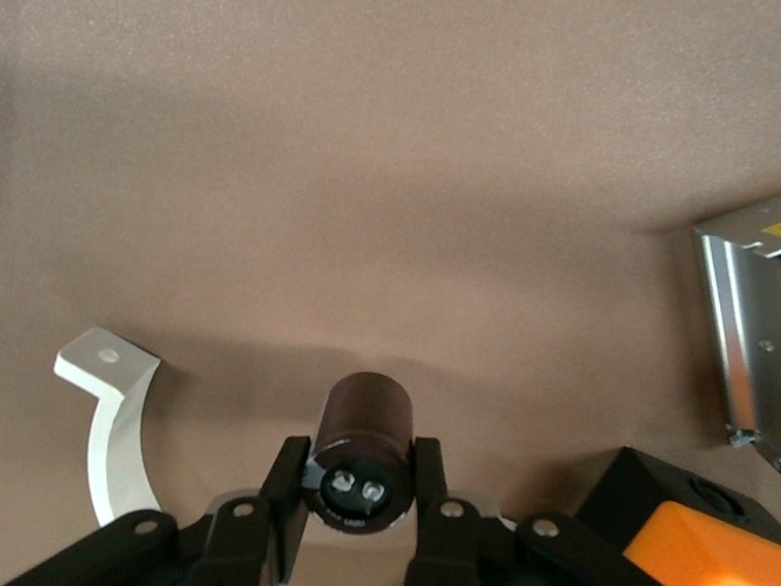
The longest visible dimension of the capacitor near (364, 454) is 5 cm.
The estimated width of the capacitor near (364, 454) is 3 cm.
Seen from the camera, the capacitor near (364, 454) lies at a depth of 14 cm.
